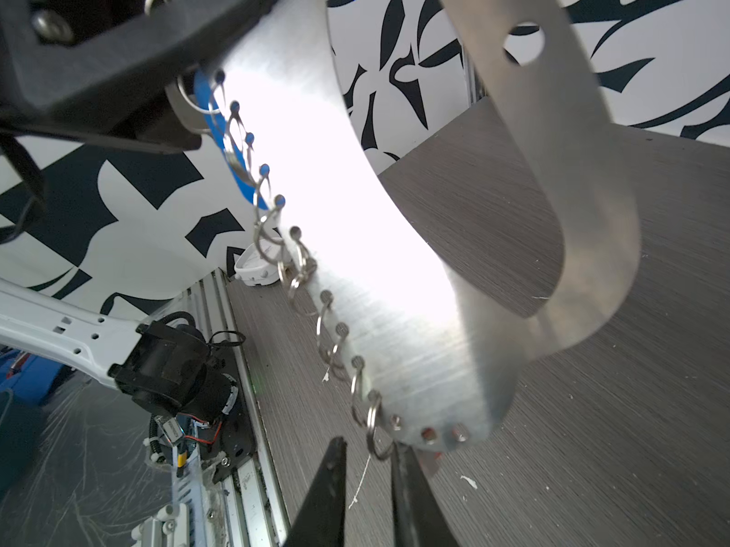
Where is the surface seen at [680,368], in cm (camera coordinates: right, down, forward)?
(29.6, 8.4, 28.1)

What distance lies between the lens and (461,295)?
8.1cm

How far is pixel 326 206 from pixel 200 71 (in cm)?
5.5

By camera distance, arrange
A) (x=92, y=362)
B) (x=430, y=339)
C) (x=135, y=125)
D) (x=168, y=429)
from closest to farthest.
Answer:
(x=430, y=339) < (x=135, y=125) < (x=92, y=362) < (x=168, y=429)

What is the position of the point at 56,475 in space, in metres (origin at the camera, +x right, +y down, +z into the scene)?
(-0.469, 0.288, 0.469)

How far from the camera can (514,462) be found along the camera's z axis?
0.926 feet

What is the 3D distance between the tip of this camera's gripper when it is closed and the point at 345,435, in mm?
291

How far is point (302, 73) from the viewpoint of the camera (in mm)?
87

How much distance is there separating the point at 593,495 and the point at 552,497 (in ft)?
0.104

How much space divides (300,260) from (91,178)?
0.606 metres

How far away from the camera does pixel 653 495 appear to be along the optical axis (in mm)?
238

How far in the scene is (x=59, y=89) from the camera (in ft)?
0.276

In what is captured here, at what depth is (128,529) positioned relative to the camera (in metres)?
0.375

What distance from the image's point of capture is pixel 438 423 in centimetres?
8.5

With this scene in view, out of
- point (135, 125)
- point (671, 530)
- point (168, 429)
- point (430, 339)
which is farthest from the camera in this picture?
point (168, 429)

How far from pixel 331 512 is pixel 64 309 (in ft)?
1.341

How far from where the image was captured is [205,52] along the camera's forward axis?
0.296ft

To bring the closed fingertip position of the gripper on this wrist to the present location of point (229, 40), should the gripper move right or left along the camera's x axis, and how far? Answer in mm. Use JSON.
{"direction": "left", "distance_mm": 39}

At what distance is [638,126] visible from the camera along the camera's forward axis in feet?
1.691

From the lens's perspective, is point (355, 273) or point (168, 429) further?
point (168, 429)

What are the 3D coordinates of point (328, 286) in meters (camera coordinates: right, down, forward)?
(-0.011, 0.004, 0.091)

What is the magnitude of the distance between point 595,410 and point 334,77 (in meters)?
0.349

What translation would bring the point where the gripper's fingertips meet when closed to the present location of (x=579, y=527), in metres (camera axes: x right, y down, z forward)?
(0.174, 0.141, 0.149)

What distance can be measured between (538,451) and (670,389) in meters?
0.131

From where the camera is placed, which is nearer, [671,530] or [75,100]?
[75,100]

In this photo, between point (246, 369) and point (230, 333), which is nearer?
point (246, 369)

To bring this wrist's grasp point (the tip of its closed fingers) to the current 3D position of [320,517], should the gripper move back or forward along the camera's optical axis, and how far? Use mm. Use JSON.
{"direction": "back", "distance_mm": 31}
